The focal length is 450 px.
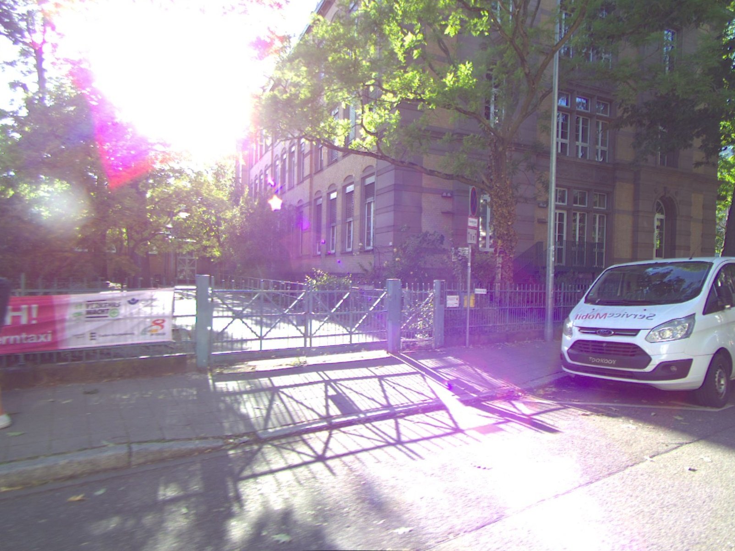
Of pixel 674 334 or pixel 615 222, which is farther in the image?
pixel 615 222

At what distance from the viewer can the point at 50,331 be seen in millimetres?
5538

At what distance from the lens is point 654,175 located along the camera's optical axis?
899 inches

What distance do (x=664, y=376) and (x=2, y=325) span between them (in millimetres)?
7297

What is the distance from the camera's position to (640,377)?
5.83m

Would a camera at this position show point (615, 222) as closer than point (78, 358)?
No

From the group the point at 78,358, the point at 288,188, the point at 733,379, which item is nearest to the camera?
the point at 78,358

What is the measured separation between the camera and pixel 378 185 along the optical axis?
698 inches

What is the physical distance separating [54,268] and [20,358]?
4.20 feet

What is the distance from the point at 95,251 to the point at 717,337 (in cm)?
870

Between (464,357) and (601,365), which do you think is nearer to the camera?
(601,365)

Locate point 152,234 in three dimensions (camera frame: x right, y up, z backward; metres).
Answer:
(-4.97, 0.91, -10.33)

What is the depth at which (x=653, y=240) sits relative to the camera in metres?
23.9

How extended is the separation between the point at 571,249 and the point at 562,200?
3304mm

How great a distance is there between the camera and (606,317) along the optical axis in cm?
631

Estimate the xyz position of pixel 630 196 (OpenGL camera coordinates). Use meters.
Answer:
(12.86, 3.71, -22.52)

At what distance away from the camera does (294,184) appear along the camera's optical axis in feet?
95.3

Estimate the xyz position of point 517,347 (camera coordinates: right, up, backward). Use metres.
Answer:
(3.04, -1.41, -9.30)

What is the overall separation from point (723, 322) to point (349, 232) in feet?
53.8

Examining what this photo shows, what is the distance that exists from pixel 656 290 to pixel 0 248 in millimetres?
9553

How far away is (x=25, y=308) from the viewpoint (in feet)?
17.8

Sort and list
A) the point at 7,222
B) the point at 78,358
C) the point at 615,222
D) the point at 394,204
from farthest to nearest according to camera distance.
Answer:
the point at 615,222 > the point at 394,204 > the point at 78,358 > the point at 7,222

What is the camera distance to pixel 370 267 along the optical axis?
52.7ft
